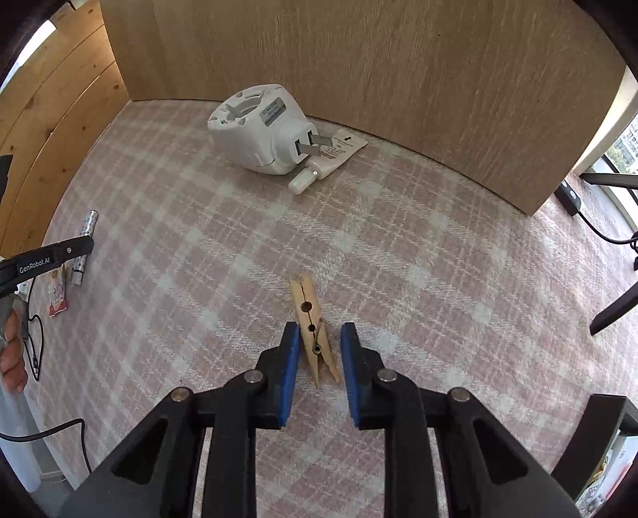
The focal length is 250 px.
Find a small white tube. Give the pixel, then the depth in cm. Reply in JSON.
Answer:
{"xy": [319, 167], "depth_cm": 14.7}

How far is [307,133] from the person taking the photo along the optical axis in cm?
13.5

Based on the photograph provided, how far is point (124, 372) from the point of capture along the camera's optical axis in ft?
0.442

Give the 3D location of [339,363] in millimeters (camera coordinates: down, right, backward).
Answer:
(53, 11, -125)

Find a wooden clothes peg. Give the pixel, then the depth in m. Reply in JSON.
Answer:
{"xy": [305, 299], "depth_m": 0.129}

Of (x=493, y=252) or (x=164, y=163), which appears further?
(x=164, y=163)

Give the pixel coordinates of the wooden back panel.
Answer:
[399,60]

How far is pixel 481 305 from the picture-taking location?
0.403ft

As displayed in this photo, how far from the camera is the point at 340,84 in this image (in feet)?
0.445

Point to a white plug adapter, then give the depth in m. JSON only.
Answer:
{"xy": [259, 136], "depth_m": 0.122}

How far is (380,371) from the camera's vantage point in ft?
0.267

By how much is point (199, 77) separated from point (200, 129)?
0.066 meters

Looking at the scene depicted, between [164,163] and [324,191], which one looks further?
[164,163]

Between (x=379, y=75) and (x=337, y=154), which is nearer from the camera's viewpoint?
(x=379, y=75)

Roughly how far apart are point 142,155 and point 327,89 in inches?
8.10

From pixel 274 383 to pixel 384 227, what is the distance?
106 mm

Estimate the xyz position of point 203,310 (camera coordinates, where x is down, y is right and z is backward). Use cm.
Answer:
(2.9, -7.3, -14.1)

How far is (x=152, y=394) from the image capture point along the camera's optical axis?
0.129m

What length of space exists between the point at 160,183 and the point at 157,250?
6.7 centimetres

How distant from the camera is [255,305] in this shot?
13.9 cm

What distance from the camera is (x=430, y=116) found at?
0.408ft
